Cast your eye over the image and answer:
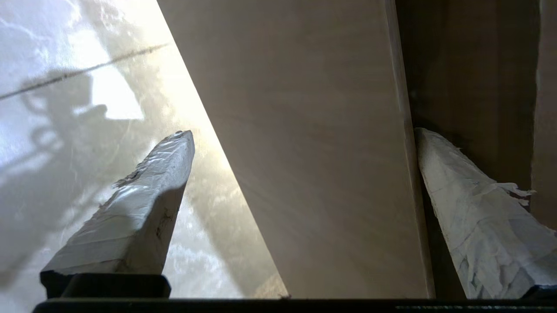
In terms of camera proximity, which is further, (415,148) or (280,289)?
(280,289)

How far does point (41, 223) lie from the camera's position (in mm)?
425

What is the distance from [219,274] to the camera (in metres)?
0.586

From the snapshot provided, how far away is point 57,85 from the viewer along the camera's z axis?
390mm

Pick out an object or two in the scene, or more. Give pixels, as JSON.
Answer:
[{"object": "drawer", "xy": [313, 196]}]

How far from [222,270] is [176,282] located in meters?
0.092

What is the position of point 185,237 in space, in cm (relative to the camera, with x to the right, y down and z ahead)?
(-17.7, 15.0, 53.2)

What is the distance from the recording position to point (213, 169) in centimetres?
52.3

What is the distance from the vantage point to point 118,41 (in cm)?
40.9

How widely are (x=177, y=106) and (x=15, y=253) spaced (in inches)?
12.80

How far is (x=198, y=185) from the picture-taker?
1.702 ft

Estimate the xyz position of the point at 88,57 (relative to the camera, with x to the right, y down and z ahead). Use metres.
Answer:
(-0.270, -0.143, 0.398)

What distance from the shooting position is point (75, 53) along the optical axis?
390 mm

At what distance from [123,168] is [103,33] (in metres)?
0.203

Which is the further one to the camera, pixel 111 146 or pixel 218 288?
pixel 218 288

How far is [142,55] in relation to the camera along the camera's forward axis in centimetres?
42.7

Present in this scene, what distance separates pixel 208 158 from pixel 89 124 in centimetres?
18.9
